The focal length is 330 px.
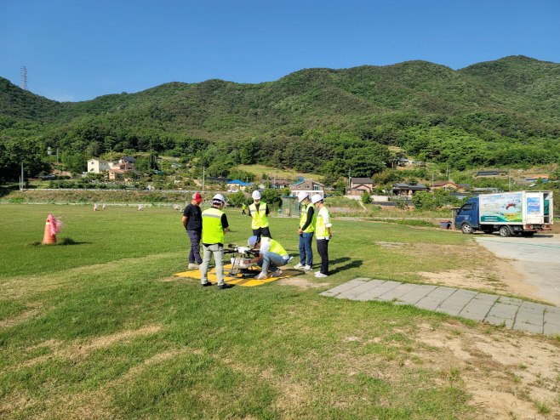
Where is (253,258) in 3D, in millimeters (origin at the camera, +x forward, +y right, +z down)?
(7602, -609, 1091)

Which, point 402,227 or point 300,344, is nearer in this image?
point 300,344

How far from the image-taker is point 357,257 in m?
10.5

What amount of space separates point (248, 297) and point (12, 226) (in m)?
17.6

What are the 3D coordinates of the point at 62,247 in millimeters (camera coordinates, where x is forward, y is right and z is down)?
(10953, -7112, 1239)

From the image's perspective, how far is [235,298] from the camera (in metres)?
5.75

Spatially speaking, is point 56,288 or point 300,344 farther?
point 56,288

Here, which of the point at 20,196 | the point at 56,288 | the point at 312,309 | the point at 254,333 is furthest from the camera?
the point at 20,196

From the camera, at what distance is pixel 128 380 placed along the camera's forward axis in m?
3.08

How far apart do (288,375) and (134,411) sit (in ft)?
4.44

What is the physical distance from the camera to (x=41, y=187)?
6981cm

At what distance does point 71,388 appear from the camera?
2980 mm

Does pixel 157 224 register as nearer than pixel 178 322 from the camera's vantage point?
No

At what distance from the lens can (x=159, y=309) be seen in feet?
16.9

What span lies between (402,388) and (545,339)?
7.84 feet

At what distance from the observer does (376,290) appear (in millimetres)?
6410

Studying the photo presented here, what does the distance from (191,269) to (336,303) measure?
4.16 m

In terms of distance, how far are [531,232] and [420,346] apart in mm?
20795

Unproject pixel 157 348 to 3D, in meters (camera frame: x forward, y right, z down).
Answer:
(3.77, -1.37, 1.56)

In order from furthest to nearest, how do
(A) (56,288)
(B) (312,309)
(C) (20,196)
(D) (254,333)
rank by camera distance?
1. (C) (20,196)
2. (A) (56,288)
3. (B) (312,309)
4. (D) (254,333)

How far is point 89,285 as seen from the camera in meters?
6.54

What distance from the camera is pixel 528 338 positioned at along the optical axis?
412cm

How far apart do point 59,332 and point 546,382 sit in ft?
17.5
